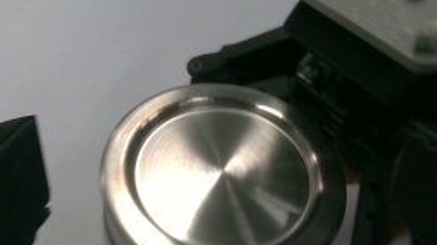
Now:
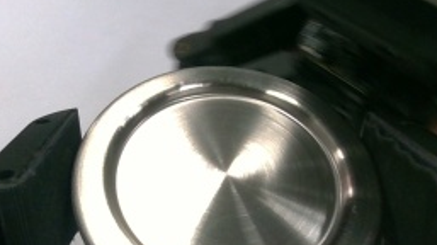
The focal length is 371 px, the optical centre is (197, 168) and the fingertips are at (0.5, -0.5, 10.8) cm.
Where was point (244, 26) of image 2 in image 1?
[249, 52]
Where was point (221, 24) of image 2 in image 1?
[229, 49]
